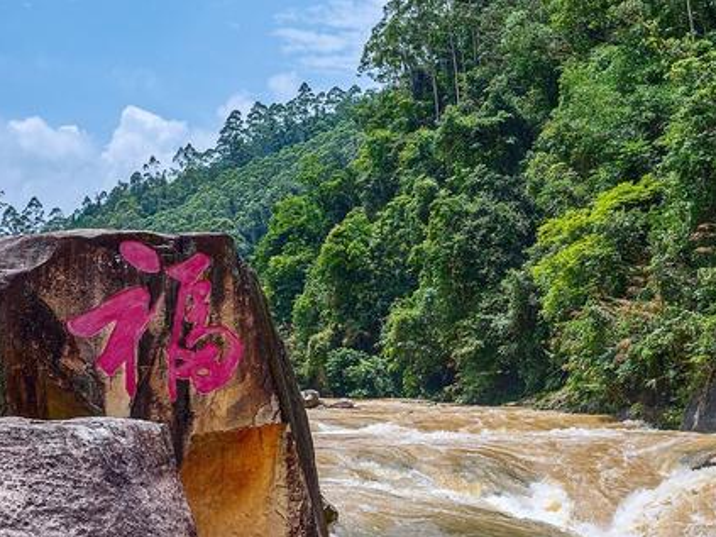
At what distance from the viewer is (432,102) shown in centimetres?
4686

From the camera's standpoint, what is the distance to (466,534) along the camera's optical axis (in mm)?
7503

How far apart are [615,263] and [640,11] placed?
33.7 feet

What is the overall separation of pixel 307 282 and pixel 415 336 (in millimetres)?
13562

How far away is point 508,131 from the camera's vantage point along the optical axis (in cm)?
3363

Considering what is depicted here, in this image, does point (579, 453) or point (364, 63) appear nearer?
point (579, 453)

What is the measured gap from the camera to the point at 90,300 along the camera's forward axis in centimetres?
537

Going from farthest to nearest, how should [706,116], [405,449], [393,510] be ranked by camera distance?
[706,116], [405,449], [393,510]

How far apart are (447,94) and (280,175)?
113ft

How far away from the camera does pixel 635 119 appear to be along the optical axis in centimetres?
2364

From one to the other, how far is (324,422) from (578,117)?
12557 millimetres

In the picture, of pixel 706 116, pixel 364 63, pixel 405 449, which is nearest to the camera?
pixel 405 449

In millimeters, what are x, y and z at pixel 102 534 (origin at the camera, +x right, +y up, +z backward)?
(-909, -948, -3314)

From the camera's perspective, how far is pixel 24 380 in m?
5.23

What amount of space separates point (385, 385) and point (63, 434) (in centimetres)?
3164

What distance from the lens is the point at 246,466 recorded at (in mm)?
5866

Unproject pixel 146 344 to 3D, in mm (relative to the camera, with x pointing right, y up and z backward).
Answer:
(-1241, -451, -5511)

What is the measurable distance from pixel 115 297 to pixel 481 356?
75.2 ft

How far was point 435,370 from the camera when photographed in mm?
31922

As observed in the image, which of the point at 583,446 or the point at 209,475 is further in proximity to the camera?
the point at 583,446

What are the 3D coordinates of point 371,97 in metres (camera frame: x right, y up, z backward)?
(0.79, 9.52, -52.20)

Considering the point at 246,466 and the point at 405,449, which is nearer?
the point at 246,466

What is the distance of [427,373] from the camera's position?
105 feet
